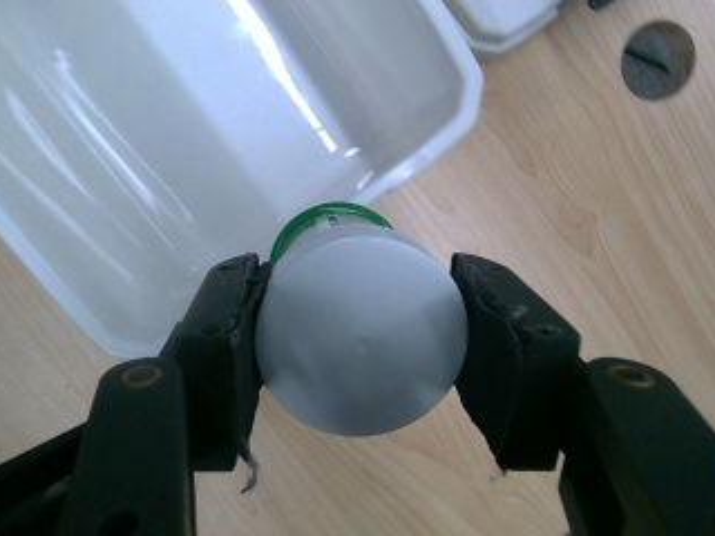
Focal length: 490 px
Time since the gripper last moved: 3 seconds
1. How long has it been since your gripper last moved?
3 seconds
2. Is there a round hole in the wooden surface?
Yes, there is a round hole in it.
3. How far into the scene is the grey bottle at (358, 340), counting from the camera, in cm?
8.8 centimeters
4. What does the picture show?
Two black gripper fingers hold a round grey-topped object with some green behind it, above a light wooden surface with a white tray on it.
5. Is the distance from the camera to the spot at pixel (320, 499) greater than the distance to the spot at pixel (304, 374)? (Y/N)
Y
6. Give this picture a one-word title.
Grasp
